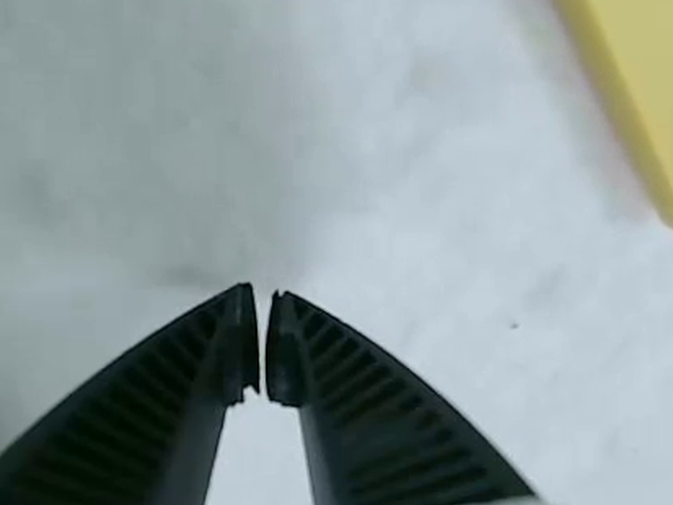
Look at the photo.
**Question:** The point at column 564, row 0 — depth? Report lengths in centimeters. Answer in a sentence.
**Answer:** In camera coordinates, the point at column 564, row 0 has a depth of 11.8 cm.

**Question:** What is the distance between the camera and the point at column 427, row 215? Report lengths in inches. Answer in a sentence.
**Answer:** The point at column 427, row 215 appears at a camera distance of 5.2 in.

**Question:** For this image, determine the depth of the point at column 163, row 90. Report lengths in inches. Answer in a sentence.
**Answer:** Looking through the camera, the point at column 163, row 90 is about 4.7 in away.

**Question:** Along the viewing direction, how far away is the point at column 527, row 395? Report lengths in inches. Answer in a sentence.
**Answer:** The camera sees the point at column 527, row 395 at a depth of 5.9 in.

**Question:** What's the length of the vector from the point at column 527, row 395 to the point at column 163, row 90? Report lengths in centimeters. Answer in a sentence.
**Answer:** The point at column 527, row 395 and the point at column 163, row 90 are 9.1 cm apart.

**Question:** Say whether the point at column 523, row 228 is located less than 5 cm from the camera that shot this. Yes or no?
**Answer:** No

